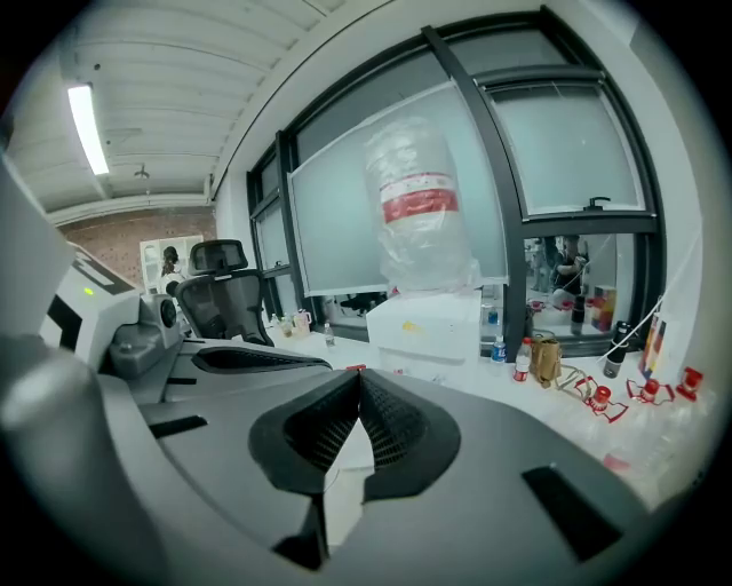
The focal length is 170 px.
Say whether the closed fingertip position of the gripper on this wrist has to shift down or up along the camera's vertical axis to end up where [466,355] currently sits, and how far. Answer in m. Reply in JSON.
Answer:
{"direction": "down", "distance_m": 0.097}

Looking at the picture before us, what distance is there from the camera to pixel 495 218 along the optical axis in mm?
697

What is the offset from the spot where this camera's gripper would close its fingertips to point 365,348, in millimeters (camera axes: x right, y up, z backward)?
(9, -365, -1057)

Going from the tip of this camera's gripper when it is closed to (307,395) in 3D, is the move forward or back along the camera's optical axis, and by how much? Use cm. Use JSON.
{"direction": "back", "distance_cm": 3.6}

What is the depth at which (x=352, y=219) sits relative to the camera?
1.169 metres

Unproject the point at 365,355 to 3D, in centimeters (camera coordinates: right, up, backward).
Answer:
(0.2, -43.3, -107.4)

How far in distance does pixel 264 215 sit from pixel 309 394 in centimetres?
237.6

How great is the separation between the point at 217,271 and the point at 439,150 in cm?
106.2

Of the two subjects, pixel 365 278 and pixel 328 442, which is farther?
pixel 365 278

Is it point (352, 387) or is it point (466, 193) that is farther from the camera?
point (466, 193)

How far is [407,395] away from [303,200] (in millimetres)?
1705

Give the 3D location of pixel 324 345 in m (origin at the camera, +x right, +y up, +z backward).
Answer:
(-0.325, -0.451, -1.317)

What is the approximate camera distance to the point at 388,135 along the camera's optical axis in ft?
1.191

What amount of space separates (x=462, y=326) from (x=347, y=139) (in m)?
1.421

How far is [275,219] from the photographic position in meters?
1.756

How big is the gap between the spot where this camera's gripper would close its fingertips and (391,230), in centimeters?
38.2

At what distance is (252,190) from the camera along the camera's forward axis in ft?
6.374

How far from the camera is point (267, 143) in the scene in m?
1.458

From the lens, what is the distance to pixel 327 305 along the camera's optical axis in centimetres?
170.1

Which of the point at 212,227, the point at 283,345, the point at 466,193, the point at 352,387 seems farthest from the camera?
the point at 212,227

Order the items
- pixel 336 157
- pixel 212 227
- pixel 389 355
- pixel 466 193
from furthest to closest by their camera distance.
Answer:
pixel 212 227, pixel 336 157, pixel 466 193, pixel 389 355

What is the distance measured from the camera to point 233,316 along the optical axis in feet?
2.834

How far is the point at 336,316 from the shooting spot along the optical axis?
1.664 meters

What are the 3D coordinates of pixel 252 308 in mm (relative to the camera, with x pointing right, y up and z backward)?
(-717, -128, -981)

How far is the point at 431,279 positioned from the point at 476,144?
85.1 centimetres

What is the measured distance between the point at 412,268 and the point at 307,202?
137.0 cm
